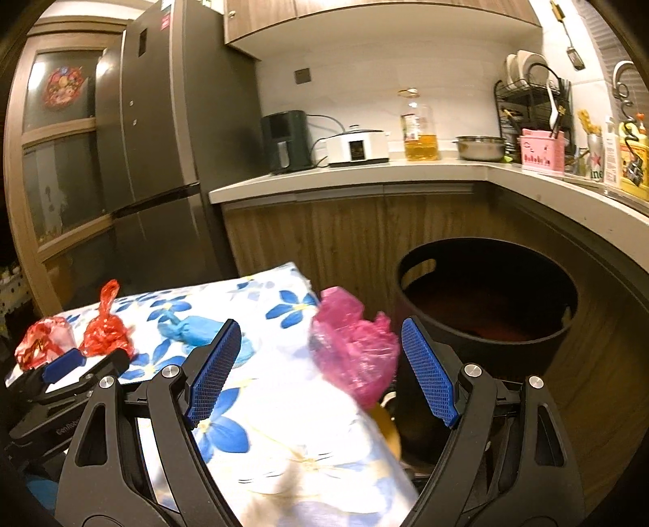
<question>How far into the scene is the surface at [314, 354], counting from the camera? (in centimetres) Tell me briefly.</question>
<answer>Seen from the camera, the surface at [314, 354] lies at a depth of 24.8 centimetres.</answer>
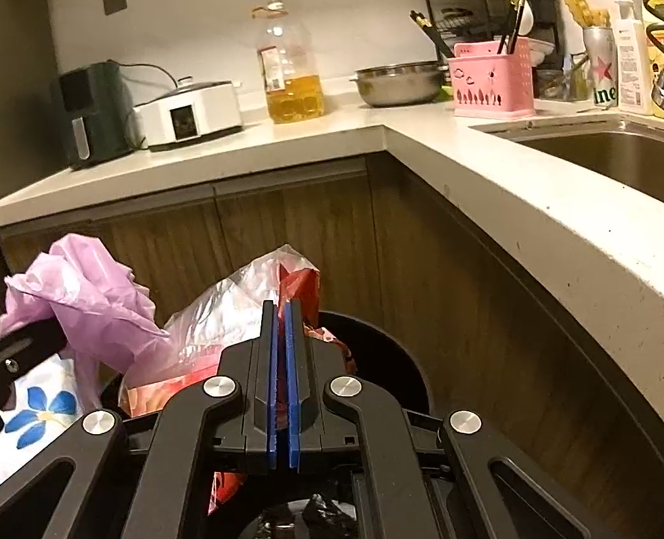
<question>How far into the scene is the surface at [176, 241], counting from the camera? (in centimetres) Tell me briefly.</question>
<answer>Seen from the camera, the surface at [176, 241] lies at a depth of 73.5 centimetres.</answer>
